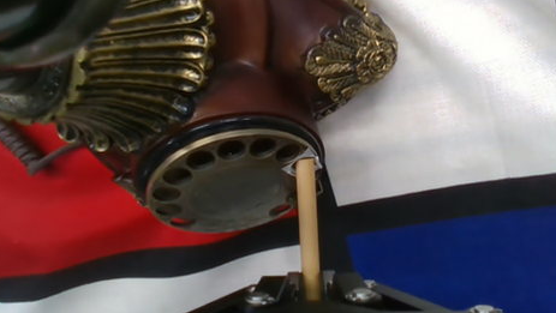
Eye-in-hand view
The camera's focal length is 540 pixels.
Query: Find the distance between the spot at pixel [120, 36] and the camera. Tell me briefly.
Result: The range from the camera to the spot at pixel [120, 36] is 7.9in.
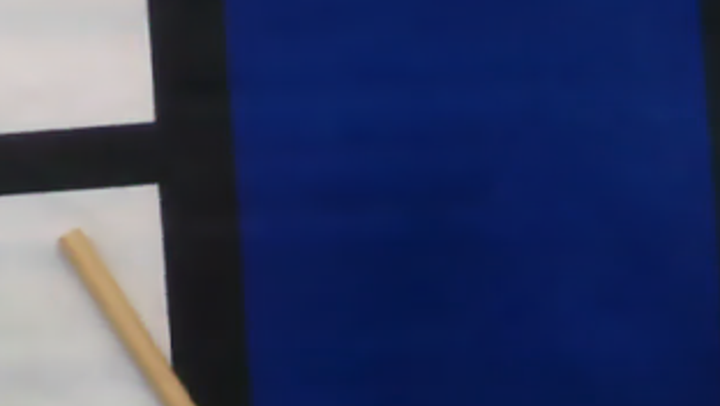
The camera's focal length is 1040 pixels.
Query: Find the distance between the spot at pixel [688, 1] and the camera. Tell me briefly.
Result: The range from the camera to the spot at pixel [688, 1] is 14.4in.
